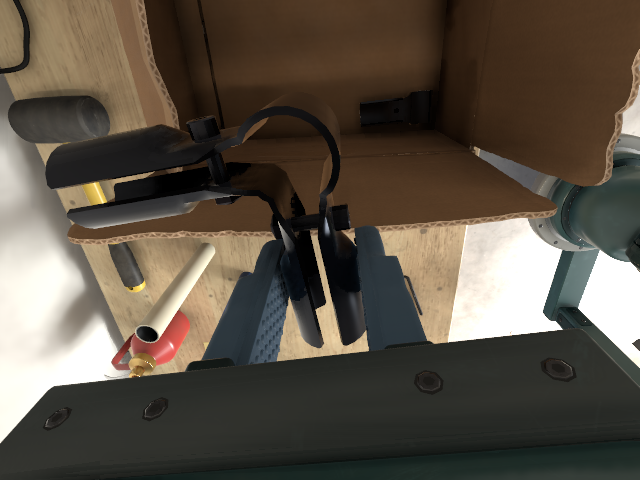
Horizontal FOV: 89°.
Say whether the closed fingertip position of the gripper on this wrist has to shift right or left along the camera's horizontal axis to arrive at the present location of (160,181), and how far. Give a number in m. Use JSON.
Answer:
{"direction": "left", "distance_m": 0.068}

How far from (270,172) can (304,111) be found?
38 millimetres

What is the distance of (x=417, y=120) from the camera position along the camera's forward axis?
1.428 feet

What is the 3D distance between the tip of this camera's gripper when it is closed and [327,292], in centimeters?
44.1

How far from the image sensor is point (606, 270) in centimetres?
156.8

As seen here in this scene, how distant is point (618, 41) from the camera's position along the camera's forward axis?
17.0 cm

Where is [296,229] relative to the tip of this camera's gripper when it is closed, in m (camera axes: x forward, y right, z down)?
(-0.027, -0.010, -0.009)

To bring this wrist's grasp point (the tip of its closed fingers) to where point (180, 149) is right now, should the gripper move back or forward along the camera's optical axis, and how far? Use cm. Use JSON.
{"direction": "back", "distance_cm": 5.0}

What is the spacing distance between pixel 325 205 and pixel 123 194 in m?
0.09

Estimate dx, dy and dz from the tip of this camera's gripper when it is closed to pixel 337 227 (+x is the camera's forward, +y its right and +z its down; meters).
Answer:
(-0.030, 0.005, -0.010)

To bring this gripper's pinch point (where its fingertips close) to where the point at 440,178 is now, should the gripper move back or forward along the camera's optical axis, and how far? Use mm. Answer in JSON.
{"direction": "forward", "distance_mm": 108}

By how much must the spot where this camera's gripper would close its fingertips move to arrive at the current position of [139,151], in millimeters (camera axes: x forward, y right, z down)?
(-48, -59, -34)

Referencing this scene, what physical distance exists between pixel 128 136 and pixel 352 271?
9.2cm

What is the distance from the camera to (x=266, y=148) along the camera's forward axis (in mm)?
396

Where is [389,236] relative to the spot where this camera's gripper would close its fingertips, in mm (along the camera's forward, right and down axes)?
(375, 112, -11)

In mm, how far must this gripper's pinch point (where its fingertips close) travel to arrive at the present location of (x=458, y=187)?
141

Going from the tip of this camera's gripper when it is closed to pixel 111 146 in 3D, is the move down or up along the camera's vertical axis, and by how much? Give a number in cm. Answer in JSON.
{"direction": "up", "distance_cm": 3.6}

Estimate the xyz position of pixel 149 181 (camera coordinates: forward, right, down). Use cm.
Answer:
(13.6, -7.2, -2.5)

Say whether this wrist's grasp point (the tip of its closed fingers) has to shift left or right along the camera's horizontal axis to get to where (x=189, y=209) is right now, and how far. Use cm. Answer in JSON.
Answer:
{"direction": "left", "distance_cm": 5.0}

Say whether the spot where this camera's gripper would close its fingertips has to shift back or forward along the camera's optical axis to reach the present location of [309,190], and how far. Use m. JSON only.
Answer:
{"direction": "forward", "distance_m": 0.107}
